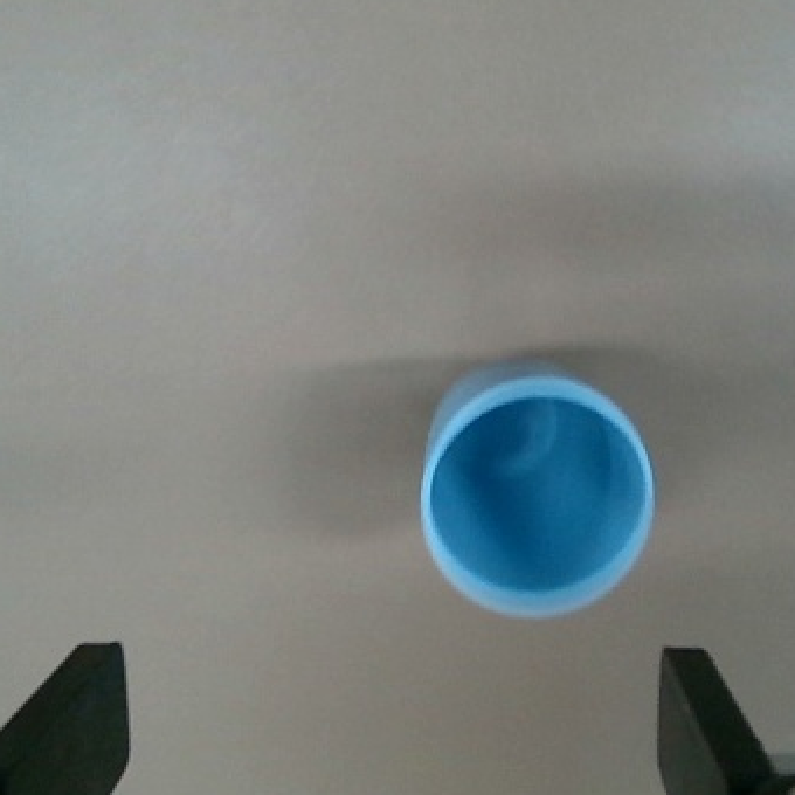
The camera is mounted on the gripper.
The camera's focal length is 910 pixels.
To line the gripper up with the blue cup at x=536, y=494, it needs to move 4.7 cm right.
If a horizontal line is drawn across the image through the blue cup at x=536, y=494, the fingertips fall below it.
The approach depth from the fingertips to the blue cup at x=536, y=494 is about 21.8 cm.
